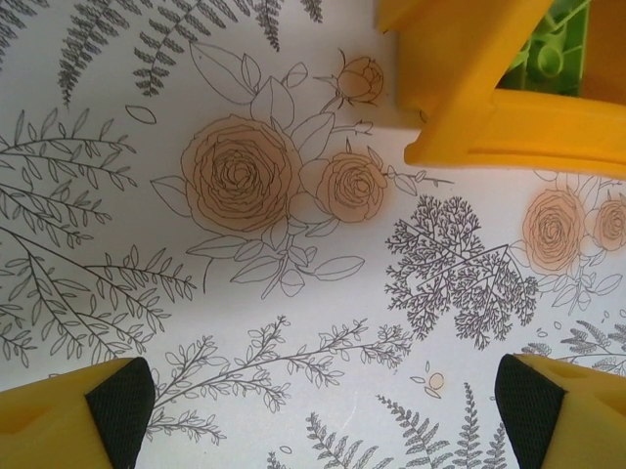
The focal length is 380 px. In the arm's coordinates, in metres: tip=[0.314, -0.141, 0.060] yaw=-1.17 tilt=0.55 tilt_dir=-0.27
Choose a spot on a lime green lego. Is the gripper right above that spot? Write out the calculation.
Lime green lego: pixel (549, 65)
Going straight down, the gripper lands at: (277, 328)
Offset right in the picture ≈ 0.108 m
Offset up in the picture ≈ 0.100 m
Picture right, in the arm's axes = (cos(yaw), sin(yaw)) = (cos(-1.17), sin(-1.17)) = (0.390, -0.921)
Picture up, in the arm's axes = (-sin(yaw), cos(yaw)) = (0.921, 0.390)
Move = offset right * picture right + offset up * picture up = 0.108 * (0.390, -0.921) + 0.100 * (0.921, 0.390) = (0.134, -0.060) m
Goal = tip + move = (0.314, -0.141) + (0.134, -0.060) = (0.448, -0.201) m
Length of the move = sqrt(0.134^2 + (-0.060)^2) = 0.147 m
Lined up (within 0.02 m)? 0.147 >= 0.02, so no
